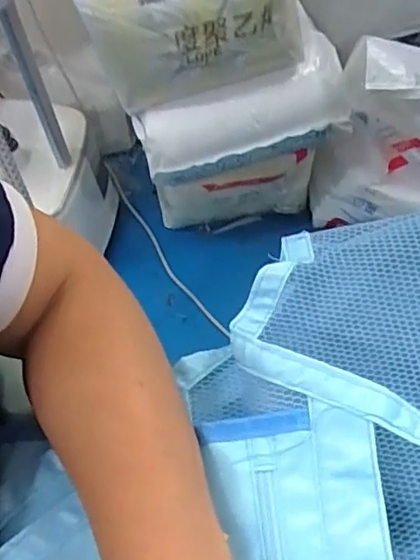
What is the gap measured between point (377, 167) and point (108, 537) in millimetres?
1031

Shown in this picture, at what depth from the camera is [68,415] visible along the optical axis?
0.289 meters

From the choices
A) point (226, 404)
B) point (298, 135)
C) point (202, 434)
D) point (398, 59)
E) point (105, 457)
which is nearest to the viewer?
point (105, 457)

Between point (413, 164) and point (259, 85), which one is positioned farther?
point (413, 164)

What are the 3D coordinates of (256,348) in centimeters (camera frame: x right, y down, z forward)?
(2.6, 3.8, 31.6)

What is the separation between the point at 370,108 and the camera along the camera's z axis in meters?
1.011

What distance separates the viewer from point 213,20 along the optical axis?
83.6 centimetres

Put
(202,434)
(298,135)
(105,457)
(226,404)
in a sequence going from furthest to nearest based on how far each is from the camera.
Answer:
(298,135)
(226,404)
(202,434)
(105,457)

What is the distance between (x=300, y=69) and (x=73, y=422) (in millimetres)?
798

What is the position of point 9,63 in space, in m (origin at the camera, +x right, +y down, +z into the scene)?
(-0.367, -0.392, 1.161)

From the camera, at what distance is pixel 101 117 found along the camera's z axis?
126.4 cm

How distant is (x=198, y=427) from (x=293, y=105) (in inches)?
30.80

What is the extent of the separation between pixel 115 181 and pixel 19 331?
0.979 m

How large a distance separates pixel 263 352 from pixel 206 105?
27.94 inches

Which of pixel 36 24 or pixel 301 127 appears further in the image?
pixel 36 24

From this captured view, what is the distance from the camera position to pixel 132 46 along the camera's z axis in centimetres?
83.4

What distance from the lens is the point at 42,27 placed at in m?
1.148

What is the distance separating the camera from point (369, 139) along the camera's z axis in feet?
3.598

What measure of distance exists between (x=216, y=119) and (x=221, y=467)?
0.755m

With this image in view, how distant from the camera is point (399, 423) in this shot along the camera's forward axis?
0.282 metres

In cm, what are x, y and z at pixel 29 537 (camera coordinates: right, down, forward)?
(-9.6, 13.7, 30.0)

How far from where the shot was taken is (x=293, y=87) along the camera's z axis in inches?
37.88

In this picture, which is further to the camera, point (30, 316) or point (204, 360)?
point (204, 360)
